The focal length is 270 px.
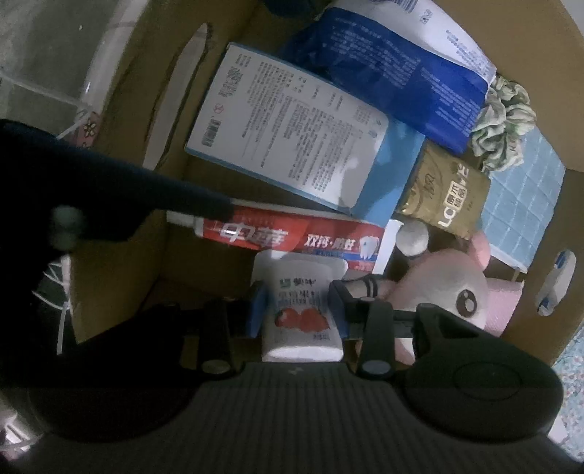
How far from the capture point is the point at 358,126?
0.145 m

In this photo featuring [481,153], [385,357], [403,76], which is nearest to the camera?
[385,357]

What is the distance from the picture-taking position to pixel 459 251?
174mm

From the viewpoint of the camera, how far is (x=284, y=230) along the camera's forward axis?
0.158 meters

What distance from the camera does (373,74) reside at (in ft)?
0.390

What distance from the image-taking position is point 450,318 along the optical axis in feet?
0.238

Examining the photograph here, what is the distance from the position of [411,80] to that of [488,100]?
71 millimetres

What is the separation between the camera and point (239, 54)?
0.115 meters

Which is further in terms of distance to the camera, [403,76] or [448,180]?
[448,180]

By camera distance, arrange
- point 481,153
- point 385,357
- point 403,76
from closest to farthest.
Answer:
1. point 385,357
2. point 403,76
3. point 481,153

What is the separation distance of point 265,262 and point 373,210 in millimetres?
73

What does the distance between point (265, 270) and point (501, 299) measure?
0.241m

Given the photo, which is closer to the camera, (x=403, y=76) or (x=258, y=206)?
(x=403, y=76)

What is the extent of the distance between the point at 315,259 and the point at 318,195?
0.038 meters

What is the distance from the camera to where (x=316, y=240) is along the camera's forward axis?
162 millimetres

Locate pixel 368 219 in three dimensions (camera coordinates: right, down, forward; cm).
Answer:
(4.5, -0.3, 16.4)

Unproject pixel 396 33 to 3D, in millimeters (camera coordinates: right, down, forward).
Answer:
(50, -95, 103)

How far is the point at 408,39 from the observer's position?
4.10 inches

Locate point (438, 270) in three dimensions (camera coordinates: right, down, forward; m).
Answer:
(0.100, 0.032, 0.169)

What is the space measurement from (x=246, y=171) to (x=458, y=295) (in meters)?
0.159

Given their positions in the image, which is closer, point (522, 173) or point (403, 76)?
point (403, 76)

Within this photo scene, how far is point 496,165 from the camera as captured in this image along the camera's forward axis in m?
0.151

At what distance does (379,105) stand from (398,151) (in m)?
0.034
